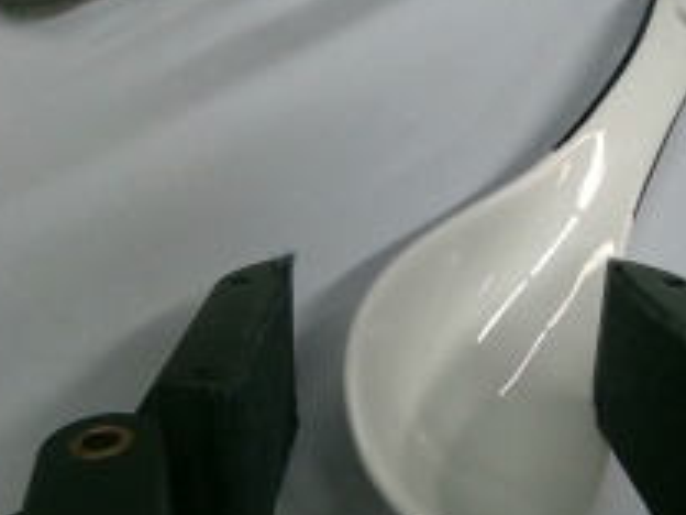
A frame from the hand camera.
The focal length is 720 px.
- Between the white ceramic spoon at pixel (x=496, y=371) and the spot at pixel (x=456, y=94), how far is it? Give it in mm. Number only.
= 65
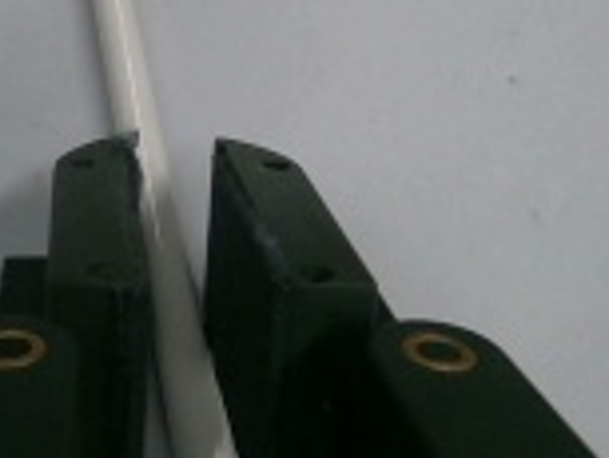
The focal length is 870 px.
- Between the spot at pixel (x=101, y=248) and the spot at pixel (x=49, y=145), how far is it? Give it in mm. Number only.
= 44
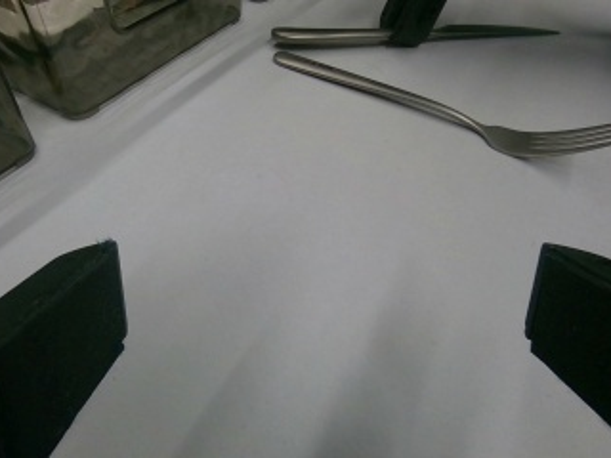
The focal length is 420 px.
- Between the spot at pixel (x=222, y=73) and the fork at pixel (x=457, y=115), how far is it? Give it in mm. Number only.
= 137
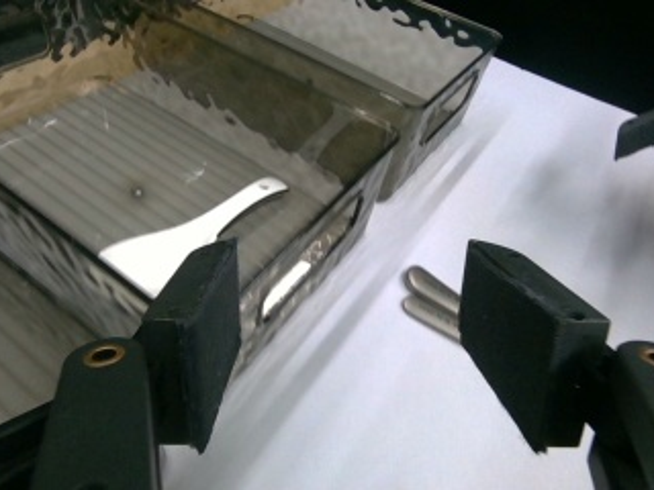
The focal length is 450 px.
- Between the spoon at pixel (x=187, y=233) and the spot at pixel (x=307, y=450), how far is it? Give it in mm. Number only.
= 130
